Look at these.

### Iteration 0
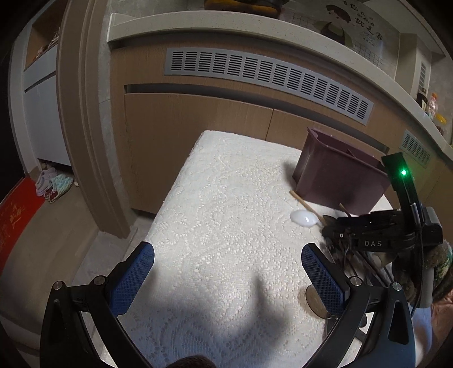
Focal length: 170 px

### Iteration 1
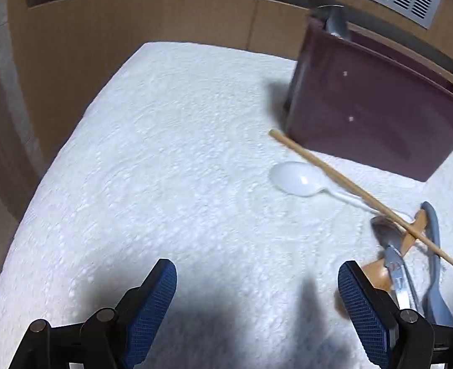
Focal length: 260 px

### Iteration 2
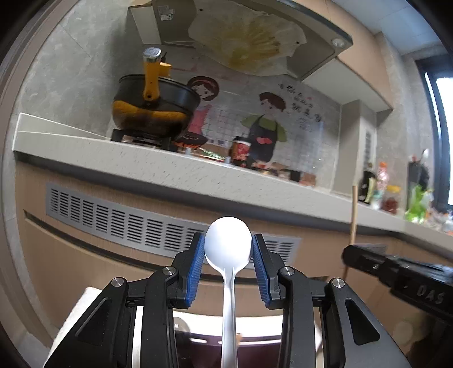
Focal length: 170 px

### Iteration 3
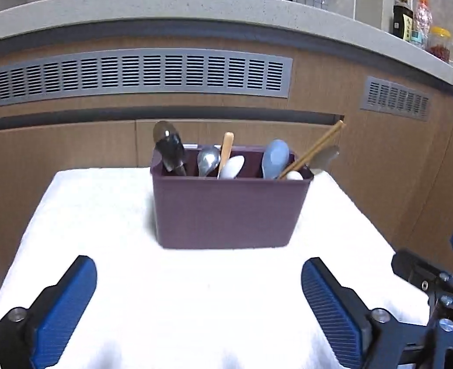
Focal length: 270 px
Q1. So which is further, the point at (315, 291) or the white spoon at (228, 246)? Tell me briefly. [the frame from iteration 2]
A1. I'd go with the white spoon at (228, 246).

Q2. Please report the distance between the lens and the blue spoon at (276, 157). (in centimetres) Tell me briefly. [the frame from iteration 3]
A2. The camera is 34.6 centimetres from the blue spoon at (276, 157).

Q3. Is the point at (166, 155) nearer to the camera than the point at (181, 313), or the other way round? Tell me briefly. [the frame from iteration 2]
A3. The point at (166, 155).

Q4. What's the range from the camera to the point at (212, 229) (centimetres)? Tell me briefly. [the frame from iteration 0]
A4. The depth is 20.9 centimetres.

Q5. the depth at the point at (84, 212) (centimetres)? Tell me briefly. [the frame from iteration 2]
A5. That's 26.1 centimetres.

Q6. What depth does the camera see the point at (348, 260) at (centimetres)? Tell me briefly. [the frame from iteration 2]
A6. Approximately 11.6 centimetres.

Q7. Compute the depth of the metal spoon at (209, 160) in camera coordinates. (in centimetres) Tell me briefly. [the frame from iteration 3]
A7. About 33.0 centimetres from the camera.

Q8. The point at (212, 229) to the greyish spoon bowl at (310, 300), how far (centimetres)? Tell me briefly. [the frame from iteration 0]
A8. I get 14.5 centimetres.

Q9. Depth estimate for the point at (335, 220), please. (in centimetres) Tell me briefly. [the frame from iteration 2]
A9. 32.8 centimetres from the camera.

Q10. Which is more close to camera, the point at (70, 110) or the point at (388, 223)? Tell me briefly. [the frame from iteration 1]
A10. the point at (388, 223)

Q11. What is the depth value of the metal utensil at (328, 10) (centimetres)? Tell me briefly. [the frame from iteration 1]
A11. About 18.1 centimetres from the camera.

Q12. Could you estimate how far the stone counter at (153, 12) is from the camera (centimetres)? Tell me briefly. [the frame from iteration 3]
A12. The camera is 35.2 centimetres from the stone counter at (153, 12).

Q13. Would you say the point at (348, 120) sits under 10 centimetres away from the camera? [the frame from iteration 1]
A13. no

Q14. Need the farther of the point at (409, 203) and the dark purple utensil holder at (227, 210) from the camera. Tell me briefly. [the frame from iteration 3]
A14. I think the point at (409, 203).

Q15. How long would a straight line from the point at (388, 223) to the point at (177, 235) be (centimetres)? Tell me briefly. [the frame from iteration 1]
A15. About 16.1 centimetres apart.

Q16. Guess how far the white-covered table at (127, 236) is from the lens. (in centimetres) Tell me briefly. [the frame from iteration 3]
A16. I'd say 33.5 centimetres.

